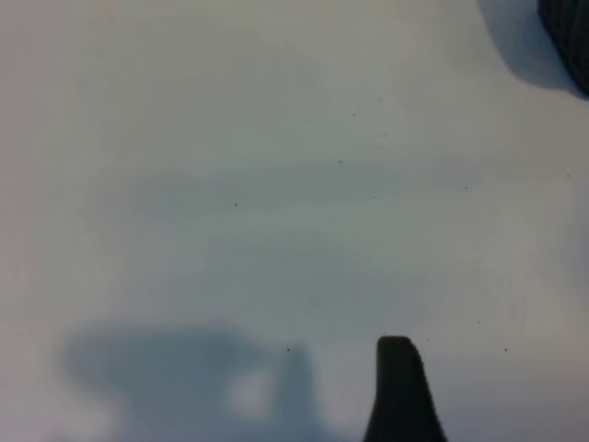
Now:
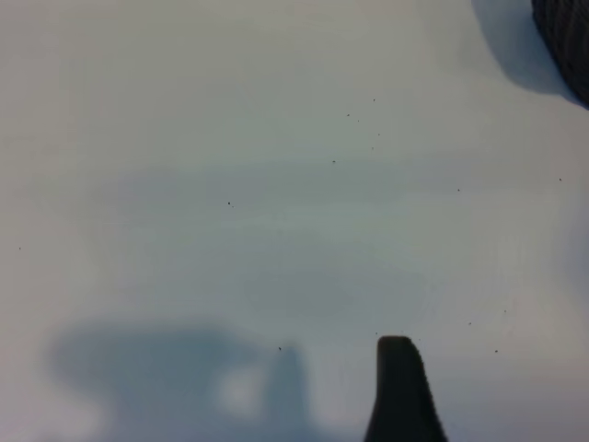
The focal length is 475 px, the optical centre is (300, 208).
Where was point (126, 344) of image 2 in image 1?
[135, 347]
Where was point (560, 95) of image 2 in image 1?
[565, 90]
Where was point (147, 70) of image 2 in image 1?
[152, 74]
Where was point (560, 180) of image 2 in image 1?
[567, 177]
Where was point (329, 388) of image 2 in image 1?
[336, 388]
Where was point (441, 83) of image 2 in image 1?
[445, 81]
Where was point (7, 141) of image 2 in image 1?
[16, 147]
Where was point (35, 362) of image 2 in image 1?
[46, 365]
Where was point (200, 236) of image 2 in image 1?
[206, 238]
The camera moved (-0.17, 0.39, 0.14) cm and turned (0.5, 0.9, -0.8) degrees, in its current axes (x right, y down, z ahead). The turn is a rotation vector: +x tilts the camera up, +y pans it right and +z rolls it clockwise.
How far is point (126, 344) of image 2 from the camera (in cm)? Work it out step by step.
In image 1: (135, 347)
Lens distortion: small
Corrected for the turn = (135, 347) rotated by (-0.5, -0.9, 0.8) degrees = (124, 350)
Parallax in y = 350 − 344 = 6 px, too small to triangulate
Depth by eye ≈ 29.3 cm
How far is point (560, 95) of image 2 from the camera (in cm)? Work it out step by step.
In image 1: (565, 90)
Lens distortion: small
Corrected for the turn = (565, 90) rotated by (-0.5, -0.9, 0.8) degrees = (556, 99)
Parallax in x = 556 − 560 = -4 px, too small to triangulate
Depth by eye ≈ 38.2 cm
